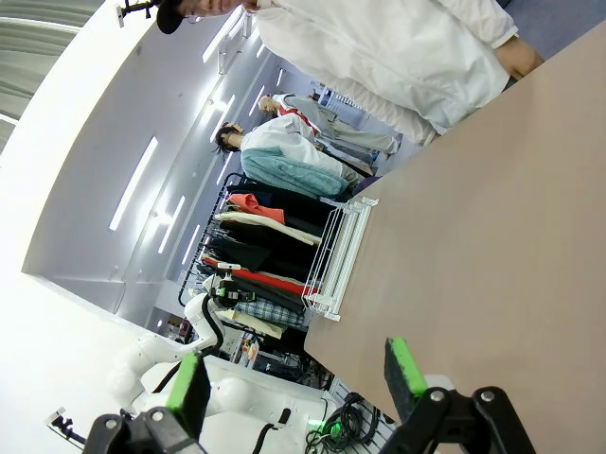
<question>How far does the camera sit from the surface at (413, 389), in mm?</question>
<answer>112 mm.</answer>
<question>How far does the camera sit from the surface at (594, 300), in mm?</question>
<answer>274 mm.</answer>
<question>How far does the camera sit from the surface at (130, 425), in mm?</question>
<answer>99 mm.</answer>
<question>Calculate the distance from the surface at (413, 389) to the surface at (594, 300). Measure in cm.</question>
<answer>32.7 cm.</answer>
